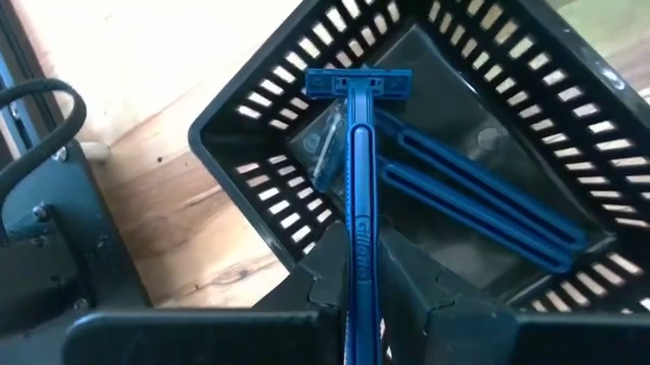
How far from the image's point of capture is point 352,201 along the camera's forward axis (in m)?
0.098

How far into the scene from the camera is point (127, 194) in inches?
7.64

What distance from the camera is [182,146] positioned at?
186 millimetres

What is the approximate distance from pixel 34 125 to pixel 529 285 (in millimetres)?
289

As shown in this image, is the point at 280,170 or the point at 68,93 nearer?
the point at 280,170

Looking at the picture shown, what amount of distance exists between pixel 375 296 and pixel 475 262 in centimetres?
9.7

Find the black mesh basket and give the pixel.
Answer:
(254, 172)

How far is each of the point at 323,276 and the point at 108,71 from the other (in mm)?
195

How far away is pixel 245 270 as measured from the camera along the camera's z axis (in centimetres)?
18.6

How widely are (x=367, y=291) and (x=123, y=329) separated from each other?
0.066m

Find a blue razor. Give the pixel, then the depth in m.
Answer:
[358, 151], 0.100 m

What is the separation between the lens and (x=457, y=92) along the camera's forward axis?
6.19 inches

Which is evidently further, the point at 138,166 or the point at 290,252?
the point at 138,166

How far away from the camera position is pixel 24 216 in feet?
0.613

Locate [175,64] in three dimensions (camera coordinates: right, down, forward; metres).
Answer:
(-0.084, -0.067, 0.181)

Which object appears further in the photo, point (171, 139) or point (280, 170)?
point (171, 139)

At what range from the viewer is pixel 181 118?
0.604 feet

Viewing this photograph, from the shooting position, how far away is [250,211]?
12.2 centimetres

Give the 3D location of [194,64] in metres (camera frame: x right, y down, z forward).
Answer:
(-0.073, -0.066, 0.179)
